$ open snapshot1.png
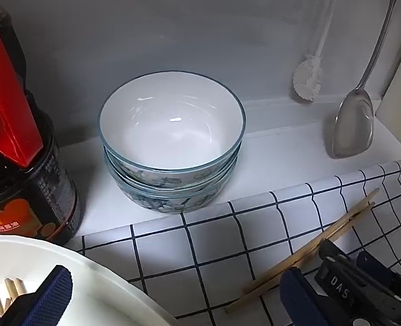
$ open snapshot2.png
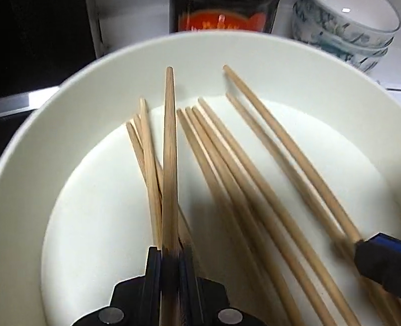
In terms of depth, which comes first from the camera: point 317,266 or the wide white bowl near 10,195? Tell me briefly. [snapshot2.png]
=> The wide white bowl near 10,195 is nearer the lens.
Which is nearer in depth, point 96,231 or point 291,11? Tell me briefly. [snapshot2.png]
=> The nearer one is point 96,231.
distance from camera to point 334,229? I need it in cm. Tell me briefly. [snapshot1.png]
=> It's roughly 24.7cm from the lens.
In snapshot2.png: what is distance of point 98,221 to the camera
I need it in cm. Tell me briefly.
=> It's 18.1cm away.
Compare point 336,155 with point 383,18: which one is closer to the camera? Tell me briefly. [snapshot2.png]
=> I'd say point 336,155.
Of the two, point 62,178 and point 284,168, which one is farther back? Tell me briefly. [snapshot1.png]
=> Point 284,168 is the more distant one.
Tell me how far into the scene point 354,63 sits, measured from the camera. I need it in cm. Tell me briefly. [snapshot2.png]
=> Roughly 27.8cm.
